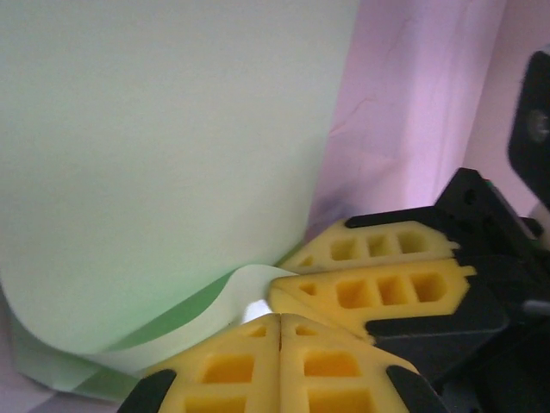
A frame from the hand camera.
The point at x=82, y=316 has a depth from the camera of 6.8 cm.
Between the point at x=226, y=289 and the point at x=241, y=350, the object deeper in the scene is the point at x=226, y=289.
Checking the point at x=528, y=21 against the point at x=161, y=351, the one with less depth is the point at x=161, y=351.
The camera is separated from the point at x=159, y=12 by 6.4 cm.
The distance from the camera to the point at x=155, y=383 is 6.0 cm.
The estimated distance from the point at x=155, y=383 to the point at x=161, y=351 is 1.2 cm.
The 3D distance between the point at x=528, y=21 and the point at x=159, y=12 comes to 62.3 cm.
